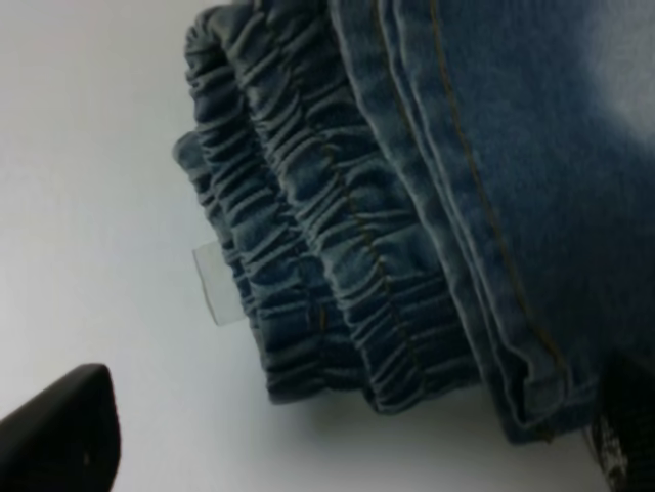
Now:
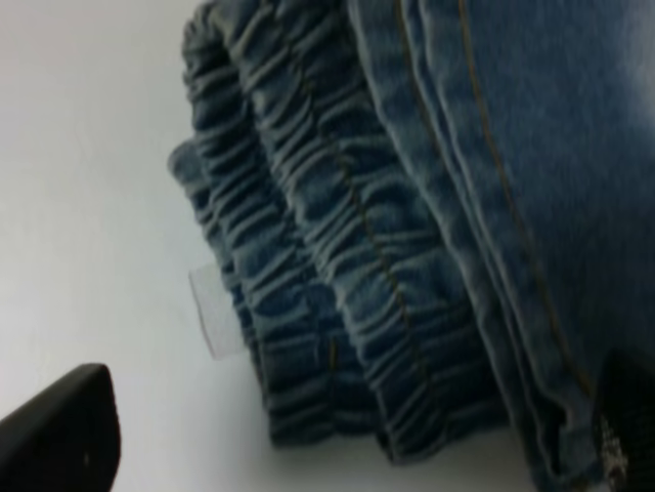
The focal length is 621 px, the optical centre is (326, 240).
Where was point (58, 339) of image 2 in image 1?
[85, 321]
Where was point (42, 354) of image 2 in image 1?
[71, 333]
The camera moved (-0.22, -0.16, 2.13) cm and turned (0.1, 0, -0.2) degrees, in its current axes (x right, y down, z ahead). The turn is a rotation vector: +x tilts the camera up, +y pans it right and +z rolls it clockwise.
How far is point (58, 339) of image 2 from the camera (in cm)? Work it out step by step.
Same point in image 1: (85, 321)
Lens distortion: small
Without the rotation = (85, 321) rotated by (-0.1, 0, 0.2) degrees = (85, 321)
Parallax in x = 85 − 58 = 27 px
Pixels from centre = 85 − 326 = -241 px
Depth = (focal length × move right − pixels from centre × move ahead) ÷ parallax = (621 × (-0.22) − (-241) × 2.13) ÷ 27 = (-136.62 − (-513.33)) ÷ 27 = 376.71 ÷ 27 = 14.0 cm
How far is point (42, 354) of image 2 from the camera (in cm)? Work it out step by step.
Same point in image 1: (71, 333)
Lens distortion: small
Without the rotation = (71, 333) rotated by (-0.1, 0, 0.2) degrees = (71, 333)
Parallax in x = 71 − 42 = 29 px
Pixels from centre = 71 − 326 = -255 px
Depth = (focal length × move right − pixels from centre × move ahead) ÷ parallax = (621 × (-0.22) − (-255) × 2.13) ÷ 29 = (-136.62 − (-543.15)) ÷ 29 = 406.53 ÷ 29 = 14.0 cm
